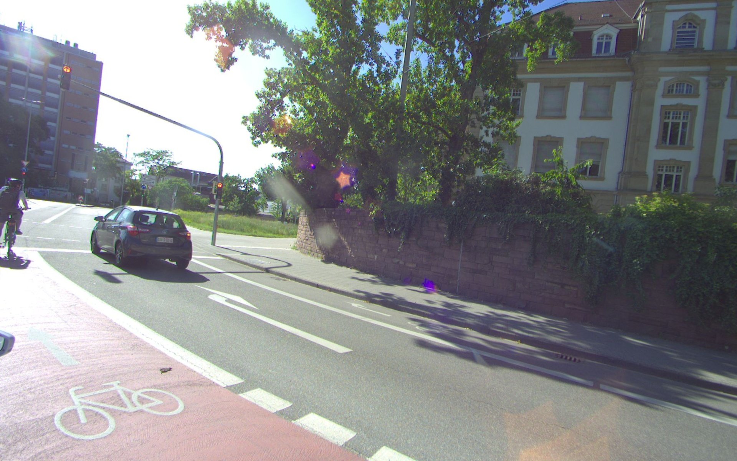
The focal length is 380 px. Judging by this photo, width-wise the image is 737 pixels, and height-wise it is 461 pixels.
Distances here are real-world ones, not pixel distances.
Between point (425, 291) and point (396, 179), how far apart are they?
18.5 feet

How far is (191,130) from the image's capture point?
702 inches

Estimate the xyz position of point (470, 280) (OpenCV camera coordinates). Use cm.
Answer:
(298, 113, 1122)

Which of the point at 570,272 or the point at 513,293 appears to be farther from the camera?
the point at 513,293

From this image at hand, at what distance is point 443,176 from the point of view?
1942 centimetres

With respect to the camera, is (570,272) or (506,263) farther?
(506,263)

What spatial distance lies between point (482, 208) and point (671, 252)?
4510mm

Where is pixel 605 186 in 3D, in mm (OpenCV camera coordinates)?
(17169, -3786, 27599)

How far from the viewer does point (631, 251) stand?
8659mm

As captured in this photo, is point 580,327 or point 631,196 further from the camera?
point 631,196

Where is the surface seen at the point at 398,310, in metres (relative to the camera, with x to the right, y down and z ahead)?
(0.66, 1.60, 8.96)

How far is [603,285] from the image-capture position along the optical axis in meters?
8.89

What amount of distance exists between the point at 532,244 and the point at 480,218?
1677 mm

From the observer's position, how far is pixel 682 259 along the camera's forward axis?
8116mm

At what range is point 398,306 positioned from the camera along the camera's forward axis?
29.7 ft

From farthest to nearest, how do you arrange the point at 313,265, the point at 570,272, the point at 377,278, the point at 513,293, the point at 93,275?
1. the point at 313,265
2. the point at 377,278
3. the point at 513,293
4. the point at 570,272
5. the point at 93,275

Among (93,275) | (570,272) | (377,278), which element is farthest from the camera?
(377,278)

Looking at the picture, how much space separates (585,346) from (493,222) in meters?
4.45

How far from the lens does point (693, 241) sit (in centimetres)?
804

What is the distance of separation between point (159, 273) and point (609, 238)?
1093 centimetres

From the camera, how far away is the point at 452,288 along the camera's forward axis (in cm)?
1162

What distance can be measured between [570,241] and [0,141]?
343ft

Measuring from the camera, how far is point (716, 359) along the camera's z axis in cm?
716
